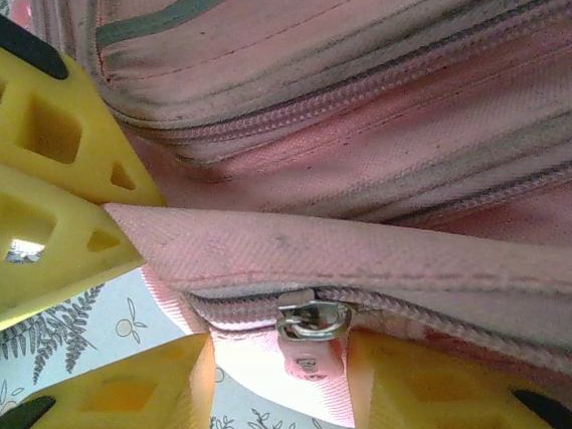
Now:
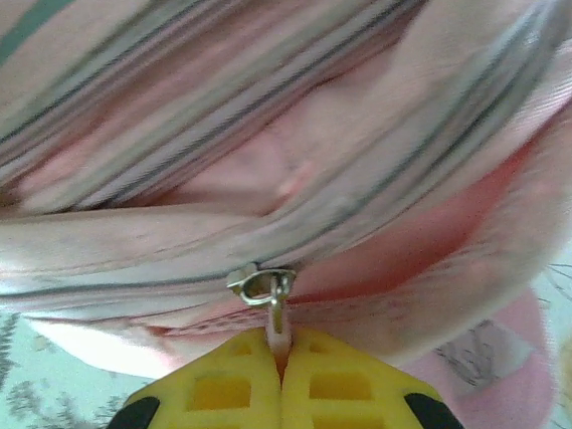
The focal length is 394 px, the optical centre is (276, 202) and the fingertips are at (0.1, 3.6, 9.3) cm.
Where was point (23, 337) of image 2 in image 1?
[105, 316]
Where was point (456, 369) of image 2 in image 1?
out of view
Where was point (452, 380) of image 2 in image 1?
out of view
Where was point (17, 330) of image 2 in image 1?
[95, 305]
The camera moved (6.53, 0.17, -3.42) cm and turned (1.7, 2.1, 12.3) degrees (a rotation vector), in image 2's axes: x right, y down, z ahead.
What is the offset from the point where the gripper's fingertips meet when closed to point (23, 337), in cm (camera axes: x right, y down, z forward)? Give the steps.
Match in image 1: (105, 316)
Lens distortion: small
Corrected for the turn = (105, 316) rotated by (-1.7, -2.1, -12.3) degrees = (116, 367)
Disparity in x = 116 - 23 = 93 px
Pixels from centre = 116 - 276 = -160 px
Depth = (focal length * move right - pixels from centre * move ahead) / disparity = (394 * 6.53 - (-160) * (-3.42)) / 93 = (2572.82 - 547.2) / 93 = 2025.62 / 93 = 21.8 cm
Right of the camera ~ -14.2 cm
Down from the camera ~ 7.5 cm
Offset = (right, down, depth) - fingertips = (-14.2, 7.5, 21.8) - (0.1, 3.6, 9.3) = (-14.3, 3.9, 12.5) cm
Would closing now pinch that exact spot? no
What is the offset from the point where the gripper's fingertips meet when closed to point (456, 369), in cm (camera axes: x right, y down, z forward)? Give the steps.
Match in image 1: out of view, so can't triangulate
Depth by eye ~ 14.6 cm
Right of the camera ~ 6.8 cm
Down from the camera ~ 6.3 cm
Offset = (right, down, depth) - fingertips = (6.8, 6.3, 14.6) - (0.1, 3.6, 9.3) = (6.7, 2.7, 5.3) cm
Would closing now pinch that exact spot? no
